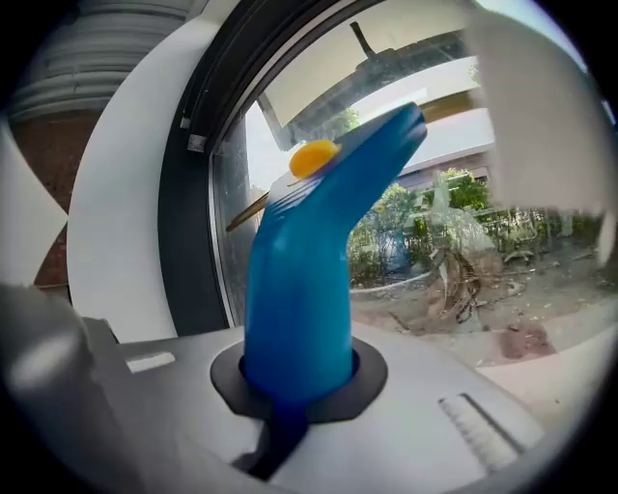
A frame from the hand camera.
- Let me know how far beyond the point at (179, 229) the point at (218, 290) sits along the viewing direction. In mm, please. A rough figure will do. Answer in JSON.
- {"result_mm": 44}
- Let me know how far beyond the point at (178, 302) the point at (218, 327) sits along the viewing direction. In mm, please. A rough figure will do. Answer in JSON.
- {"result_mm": 50}
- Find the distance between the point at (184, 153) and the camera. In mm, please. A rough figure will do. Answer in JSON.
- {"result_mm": 259}
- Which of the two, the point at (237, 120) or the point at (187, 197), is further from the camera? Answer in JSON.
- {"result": "point at (187, 197)"}
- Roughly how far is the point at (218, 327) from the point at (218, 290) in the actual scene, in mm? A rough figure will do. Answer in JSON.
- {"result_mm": 88}
